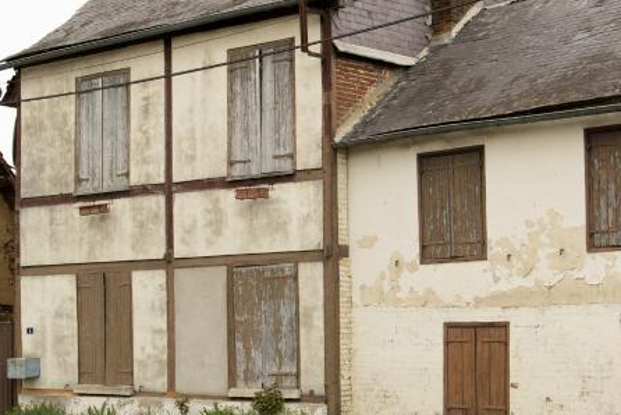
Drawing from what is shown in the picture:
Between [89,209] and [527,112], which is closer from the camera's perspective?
[527,112]

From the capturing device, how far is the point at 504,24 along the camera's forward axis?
65.3 feet

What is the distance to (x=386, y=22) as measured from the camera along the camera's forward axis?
63.6 feet

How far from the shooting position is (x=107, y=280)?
826 inches

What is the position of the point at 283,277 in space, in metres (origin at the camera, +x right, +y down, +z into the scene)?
(-0.41, 1.07, 18.85)

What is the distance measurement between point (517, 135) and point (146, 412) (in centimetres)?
765

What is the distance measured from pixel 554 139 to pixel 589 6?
3.70m

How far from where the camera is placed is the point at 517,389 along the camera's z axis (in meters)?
16.4

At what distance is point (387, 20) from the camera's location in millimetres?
19690

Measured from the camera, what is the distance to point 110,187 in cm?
2113

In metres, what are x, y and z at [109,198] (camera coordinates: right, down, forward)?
(-3.42, -0.15, 21.09)

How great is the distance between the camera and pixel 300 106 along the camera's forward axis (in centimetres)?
1880

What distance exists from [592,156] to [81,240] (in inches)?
369

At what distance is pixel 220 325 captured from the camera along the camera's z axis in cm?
1942

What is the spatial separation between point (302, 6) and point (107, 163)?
4.96 m

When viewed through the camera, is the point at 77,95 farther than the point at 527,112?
Yes

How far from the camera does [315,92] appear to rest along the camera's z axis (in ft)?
61.2

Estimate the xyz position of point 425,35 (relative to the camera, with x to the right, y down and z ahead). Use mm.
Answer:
(1893, -2833, 20502)

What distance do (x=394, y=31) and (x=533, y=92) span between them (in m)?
3.81

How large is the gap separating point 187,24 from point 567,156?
6.82 meters

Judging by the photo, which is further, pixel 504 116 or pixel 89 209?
pixel 89 209
